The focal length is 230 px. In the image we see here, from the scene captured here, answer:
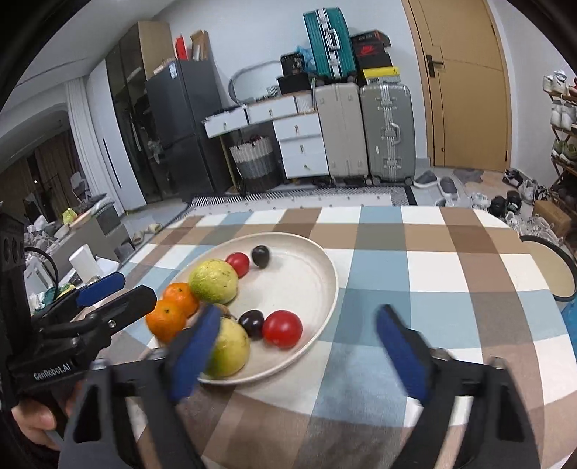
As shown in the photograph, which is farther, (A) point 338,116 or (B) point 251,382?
(A) point 338,116

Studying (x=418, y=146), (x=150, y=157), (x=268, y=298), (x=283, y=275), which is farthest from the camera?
(x=150, y=157)

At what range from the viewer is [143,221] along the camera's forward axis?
2317mm

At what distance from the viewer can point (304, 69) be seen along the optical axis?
4.429 feet

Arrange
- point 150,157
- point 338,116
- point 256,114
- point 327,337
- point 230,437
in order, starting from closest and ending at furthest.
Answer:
point 230,437, point 327,337, point 338,116, point 256,114, point 150,157

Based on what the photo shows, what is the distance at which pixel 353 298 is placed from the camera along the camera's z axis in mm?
204

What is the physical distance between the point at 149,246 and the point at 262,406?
42.3cm

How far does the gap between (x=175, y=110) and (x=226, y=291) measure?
212.3cm

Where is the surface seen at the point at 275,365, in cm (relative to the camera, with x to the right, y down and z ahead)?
(-1.2, 10.2, 15.6)

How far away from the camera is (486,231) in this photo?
0.23 metres

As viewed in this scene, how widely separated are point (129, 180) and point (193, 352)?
3.33m

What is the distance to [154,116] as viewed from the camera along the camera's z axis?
1753mm

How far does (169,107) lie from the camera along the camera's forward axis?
1.66m

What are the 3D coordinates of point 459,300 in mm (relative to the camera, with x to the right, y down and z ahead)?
(161, 60, 162)

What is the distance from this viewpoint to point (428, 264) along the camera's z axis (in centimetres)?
21.3

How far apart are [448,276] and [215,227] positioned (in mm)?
383

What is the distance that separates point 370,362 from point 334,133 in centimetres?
155.4

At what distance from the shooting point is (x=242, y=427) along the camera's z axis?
117mm

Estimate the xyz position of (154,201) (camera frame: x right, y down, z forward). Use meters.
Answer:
(-1.764, -0.463, 2.602)

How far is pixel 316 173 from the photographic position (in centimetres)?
168.3

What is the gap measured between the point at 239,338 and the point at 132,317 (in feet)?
0.25

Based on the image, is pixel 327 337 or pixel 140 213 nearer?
pixel 327 337

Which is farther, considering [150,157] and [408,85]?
[150,157]
